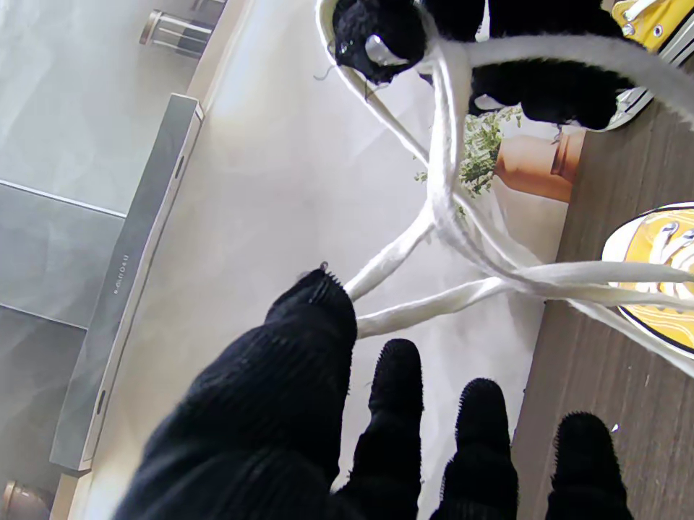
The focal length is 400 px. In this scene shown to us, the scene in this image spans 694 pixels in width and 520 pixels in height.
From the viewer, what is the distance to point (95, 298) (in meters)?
0.492

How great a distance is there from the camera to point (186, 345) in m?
0.483

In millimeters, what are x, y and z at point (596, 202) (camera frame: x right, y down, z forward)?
(259, -60, 398)

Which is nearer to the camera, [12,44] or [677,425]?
[677,425]

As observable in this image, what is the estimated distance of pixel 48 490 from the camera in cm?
46.3

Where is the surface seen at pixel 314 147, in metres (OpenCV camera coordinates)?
(-0.041, -0.145, 0.524)

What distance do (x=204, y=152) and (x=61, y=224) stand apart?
0.196 m

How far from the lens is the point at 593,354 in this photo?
30.3 cm

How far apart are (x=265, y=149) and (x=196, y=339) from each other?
10.01 inches

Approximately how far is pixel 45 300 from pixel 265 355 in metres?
0.553

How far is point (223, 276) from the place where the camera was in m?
0.497

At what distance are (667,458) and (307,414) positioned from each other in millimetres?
243

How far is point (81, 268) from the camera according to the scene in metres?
0.499

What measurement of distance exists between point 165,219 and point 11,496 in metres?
0.371

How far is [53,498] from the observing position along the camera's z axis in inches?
18.20

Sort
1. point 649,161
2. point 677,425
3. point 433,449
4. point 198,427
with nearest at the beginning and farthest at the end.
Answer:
point 198,427 → point 677,425 → point 649,161 → point 433,449

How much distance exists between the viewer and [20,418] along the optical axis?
0.474 metres

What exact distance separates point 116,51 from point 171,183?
202mm

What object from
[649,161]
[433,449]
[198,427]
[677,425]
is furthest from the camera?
[433,449]

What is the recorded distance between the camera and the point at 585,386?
0.297m

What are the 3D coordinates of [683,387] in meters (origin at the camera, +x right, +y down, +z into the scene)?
(0.188, 0.071, 0.205)

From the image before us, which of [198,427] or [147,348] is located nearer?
[198,427]

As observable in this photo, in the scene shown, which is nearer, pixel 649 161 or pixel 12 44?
pixel 649 161
